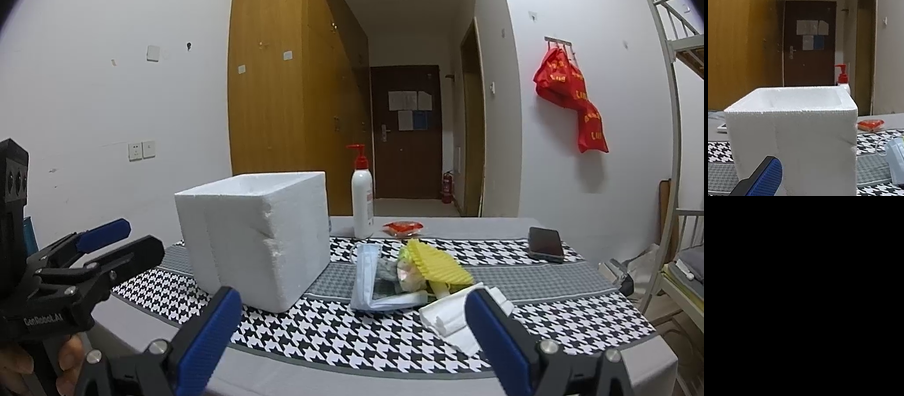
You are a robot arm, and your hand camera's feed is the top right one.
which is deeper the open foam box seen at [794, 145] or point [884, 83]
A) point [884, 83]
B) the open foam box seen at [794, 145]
A)
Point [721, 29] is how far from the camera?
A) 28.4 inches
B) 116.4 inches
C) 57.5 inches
C)
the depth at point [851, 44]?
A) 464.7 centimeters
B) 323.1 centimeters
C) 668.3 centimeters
B)
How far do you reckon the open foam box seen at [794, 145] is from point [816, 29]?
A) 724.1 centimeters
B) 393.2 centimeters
B)
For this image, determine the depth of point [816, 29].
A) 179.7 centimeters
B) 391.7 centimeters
B)
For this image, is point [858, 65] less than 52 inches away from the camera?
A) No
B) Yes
A)
